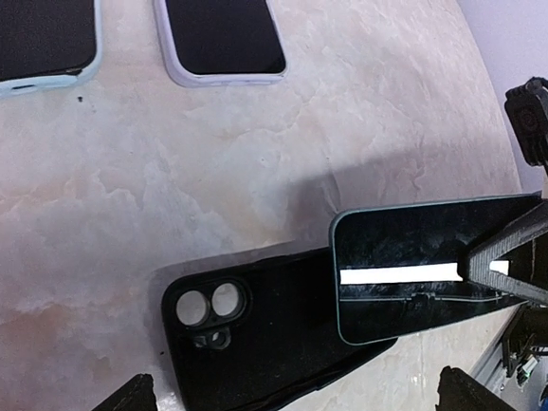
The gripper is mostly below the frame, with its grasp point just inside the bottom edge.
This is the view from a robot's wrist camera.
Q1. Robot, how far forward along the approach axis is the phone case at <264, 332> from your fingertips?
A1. Around 2.4 inches.

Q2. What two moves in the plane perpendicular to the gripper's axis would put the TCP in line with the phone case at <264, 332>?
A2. 0.6 inches left, then 1.2 inches down.

